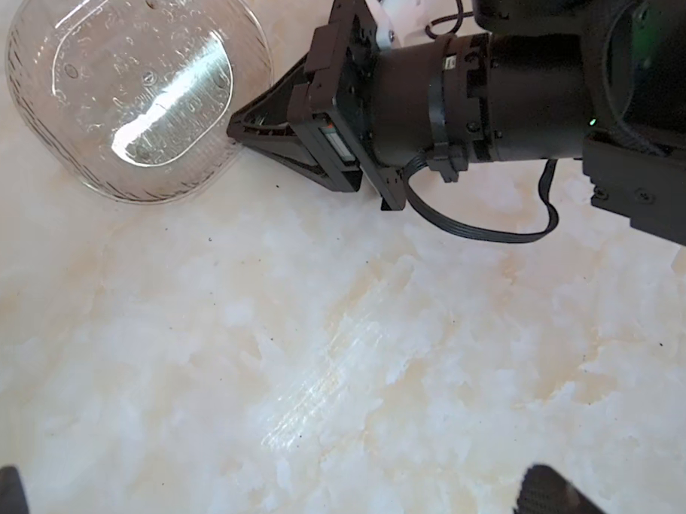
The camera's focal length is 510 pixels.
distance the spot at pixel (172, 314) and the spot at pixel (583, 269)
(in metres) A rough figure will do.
0.25 m
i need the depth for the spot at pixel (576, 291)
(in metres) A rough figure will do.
0.33 m
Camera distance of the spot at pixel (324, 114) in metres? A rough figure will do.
0.22 m
